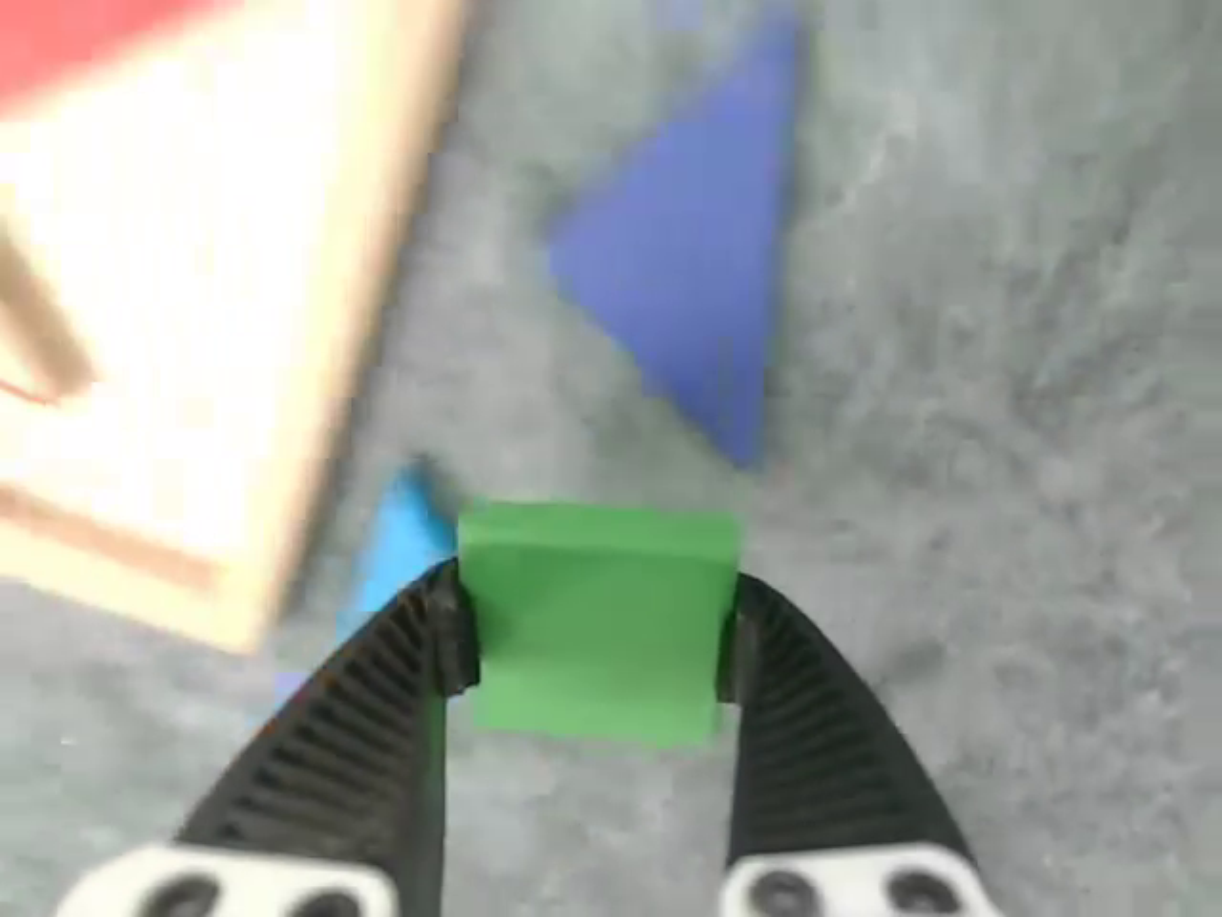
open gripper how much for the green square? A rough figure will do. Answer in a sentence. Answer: For the green square, the width is 4cm.
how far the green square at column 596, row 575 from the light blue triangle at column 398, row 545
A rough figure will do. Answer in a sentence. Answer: Measured point to point, the green square and the light blue triangle at column 398, row 545 are 4cm apart.
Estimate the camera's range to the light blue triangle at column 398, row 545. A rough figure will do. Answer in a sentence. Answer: Looking through the camera, the light blue triangle at column 398, row 545 is about 14cm away.
